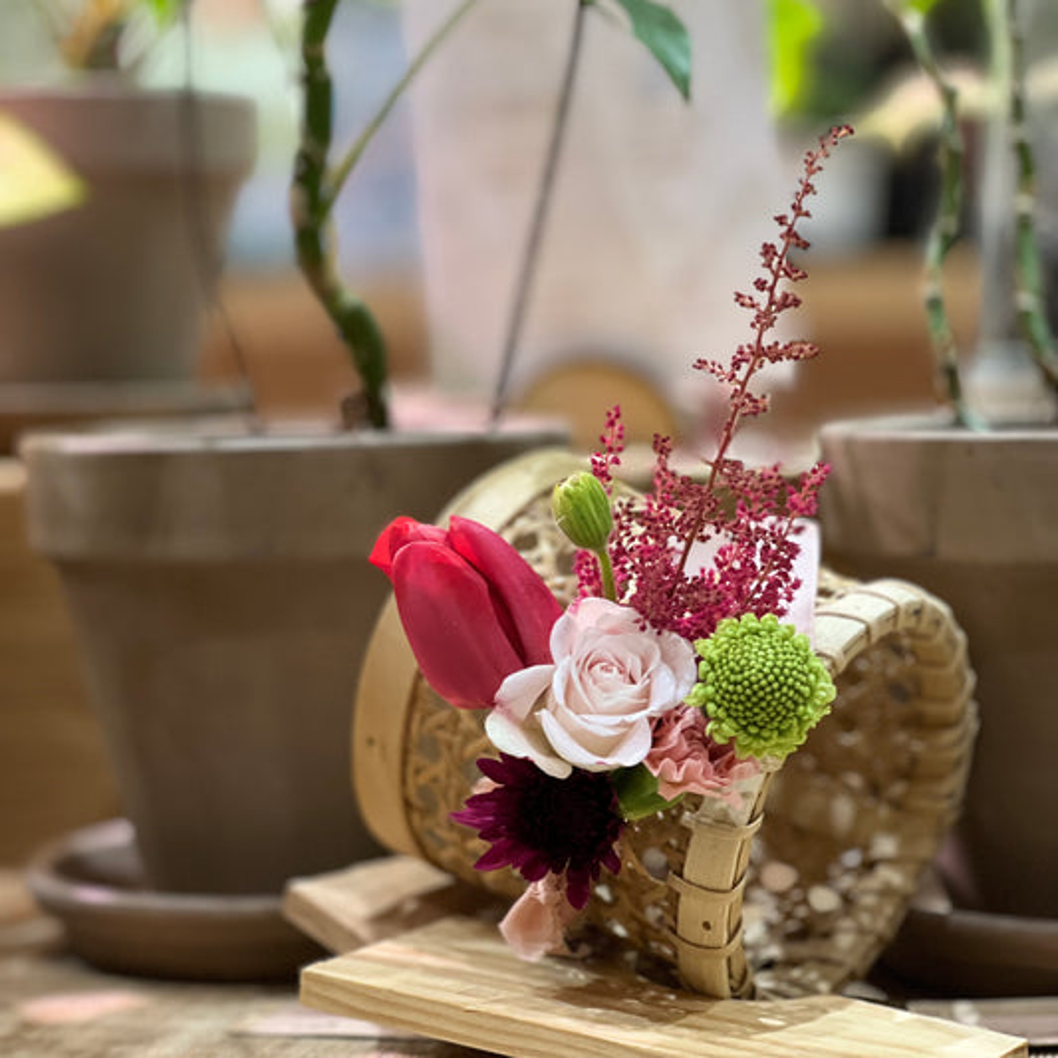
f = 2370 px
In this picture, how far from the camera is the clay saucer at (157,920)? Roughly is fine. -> Approximately 0.73 m
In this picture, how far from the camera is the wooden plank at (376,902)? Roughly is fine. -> Approximately 0.69 m
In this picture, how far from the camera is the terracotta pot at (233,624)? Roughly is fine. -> Approximately 0.73 m
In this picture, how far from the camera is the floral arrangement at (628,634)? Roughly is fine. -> Approximately 0.58 m
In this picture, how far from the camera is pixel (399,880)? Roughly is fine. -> Approximately 0.71 m
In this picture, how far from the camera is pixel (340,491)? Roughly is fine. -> Approximately 0.72 m
